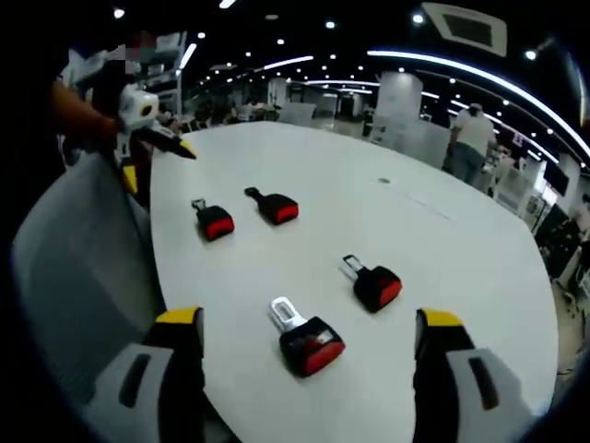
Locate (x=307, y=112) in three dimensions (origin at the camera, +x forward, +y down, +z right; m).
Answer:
(1.448, -0.969, 0.054)

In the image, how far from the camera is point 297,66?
442.3cm

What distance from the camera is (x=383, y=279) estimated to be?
209 millimetres

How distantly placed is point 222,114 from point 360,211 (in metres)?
5.459

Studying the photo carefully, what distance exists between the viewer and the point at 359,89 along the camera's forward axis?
13.811 ft

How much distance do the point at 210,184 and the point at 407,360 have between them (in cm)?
53.0

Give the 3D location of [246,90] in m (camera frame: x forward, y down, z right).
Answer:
(4.649, -4.068, -1.630)

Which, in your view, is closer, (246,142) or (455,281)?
(455,281)

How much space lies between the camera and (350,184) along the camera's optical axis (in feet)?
1.668

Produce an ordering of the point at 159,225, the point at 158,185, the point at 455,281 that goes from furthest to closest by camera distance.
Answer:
the point at 158,185 → the point at 159,225 → the point at 455,281

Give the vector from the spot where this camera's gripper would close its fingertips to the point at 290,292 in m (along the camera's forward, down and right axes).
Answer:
(0.101, 0.017, -0.016)

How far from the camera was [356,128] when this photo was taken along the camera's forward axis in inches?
187.05

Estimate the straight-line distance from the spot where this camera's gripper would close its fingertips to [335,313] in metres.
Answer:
0.095

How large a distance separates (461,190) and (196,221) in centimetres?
97.5

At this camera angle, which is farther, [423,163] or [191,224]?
[423,163]

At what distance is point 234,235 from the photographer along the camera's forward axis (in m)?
0.302

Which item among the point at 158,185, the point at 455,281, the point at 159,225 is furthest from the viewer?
the point at 158,185

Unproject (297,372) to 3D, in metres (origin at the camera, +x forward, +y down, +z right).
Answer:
(0.147, 0.137, -0.004)

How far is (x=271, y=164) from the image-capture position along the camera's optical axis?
594 millimetres

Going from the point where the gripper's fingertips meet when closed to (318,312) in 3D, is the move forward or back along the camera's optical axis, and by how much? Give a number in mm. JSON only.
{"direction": "forward", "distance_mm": 80}

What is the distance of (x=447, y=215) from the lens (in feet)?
1.409

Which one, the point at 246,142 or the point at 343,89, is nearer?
the point at 246,142

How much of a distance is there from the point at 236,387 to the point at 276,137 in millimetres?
1086

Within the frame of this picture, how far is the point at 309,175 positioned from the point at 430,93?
525.5cm

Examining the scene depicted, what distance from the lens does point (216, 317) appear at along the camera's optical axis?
186 millimetres

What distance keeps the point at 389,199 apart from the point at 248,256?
14.51 inches

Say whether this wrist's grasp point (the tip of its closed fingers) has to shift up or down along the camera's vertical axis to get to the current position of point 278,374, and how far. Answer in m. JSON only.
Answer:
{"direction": "down", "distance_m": 0.076}
